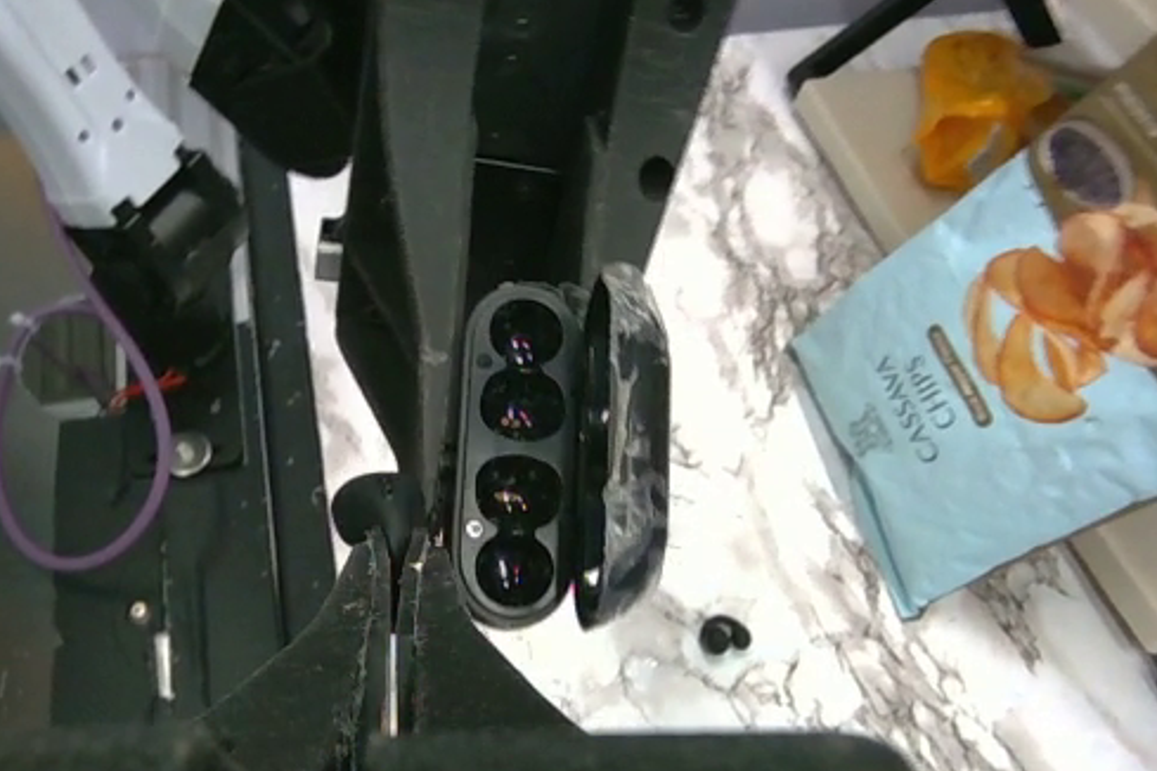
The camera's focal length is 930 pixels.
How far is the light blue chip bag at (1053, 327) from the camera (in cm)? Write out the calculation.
Real size ≈ 17.7 cm
Edge pixels: (984, 182), (1137, 503)
Size in pixels = √((1137 - 984)² + (503 - 182)²) = 356 px
Distance = focal length × real size / size in pixels = 930 × 17.7 / 356 = 46.2 cm
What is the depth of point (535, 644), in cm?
51.8
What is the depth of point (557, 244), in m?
0.22
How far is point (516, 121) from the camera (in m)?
0.21
